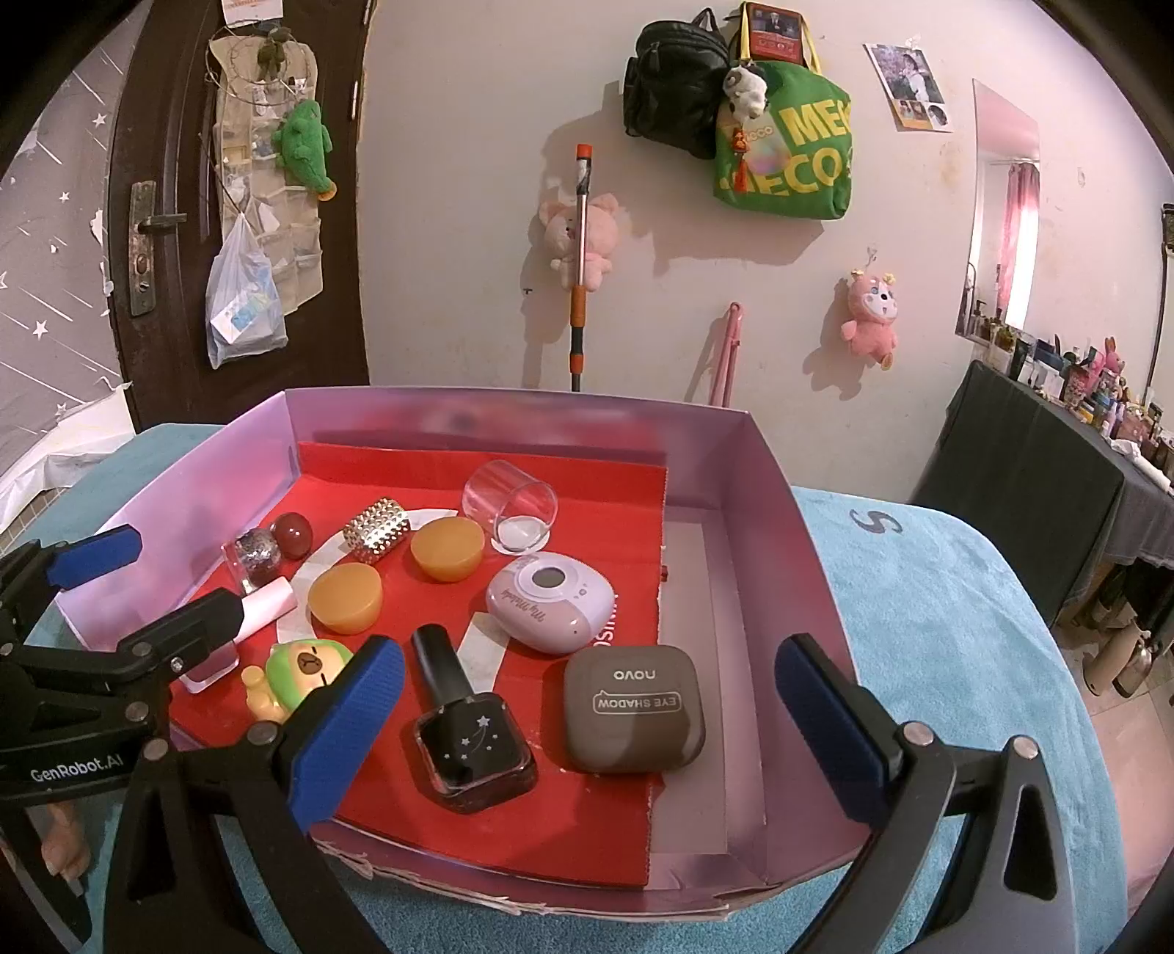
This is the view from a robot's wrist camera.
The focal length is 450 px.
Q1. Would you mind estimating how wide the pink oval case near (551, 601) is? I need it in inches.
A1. 2.0 inches.

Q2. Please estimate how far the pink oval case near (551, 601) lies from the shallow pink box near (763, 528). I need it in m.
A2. 0.100 meters.

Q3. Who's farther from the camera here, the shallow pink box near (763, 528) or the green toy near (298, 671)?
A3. The shallow pink box.

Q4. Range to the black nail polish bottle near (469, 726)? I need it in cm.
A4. 13.0 centimeters.

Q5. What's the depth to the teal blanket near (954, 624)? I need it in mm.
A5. 189 millimeters.

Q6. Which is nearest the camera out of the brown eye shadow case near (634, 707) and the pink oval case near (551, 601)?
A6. The brown eye shadow case.

